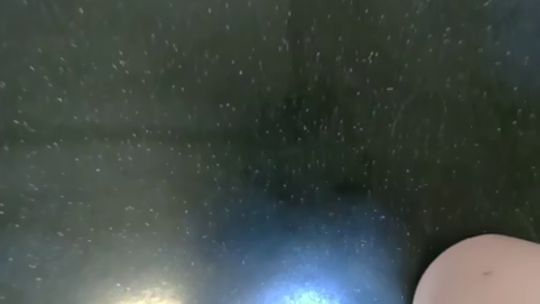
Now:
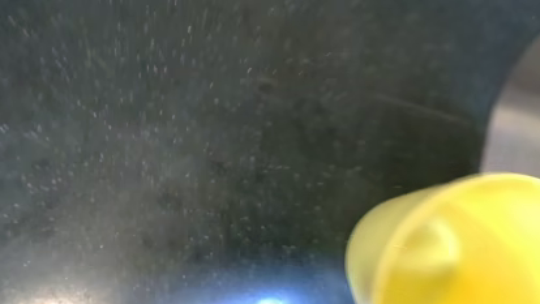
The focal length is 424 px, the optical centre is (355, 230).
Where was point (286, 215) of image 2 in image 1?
out of view
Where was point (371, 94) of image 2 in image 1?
out of view
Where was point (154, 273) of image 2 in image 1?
out of view
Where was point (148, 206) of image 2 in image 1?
out of view
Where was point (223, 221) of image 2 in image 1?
out of view
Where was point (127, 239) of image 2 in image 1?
out of view
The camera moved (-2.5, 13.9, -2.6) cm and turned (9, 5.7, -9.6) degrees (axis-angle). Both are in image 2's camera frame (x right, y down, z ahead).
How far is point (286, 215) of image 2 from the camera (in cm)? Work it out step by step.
Match in image 1: out of view, so can't triangulate
Estimated depth: about 17.8 cm
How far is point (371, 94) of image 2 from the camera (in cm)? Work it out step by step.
Match in image 1: out of view, so can't triangulate
Estimated depth: about 18.1 cm
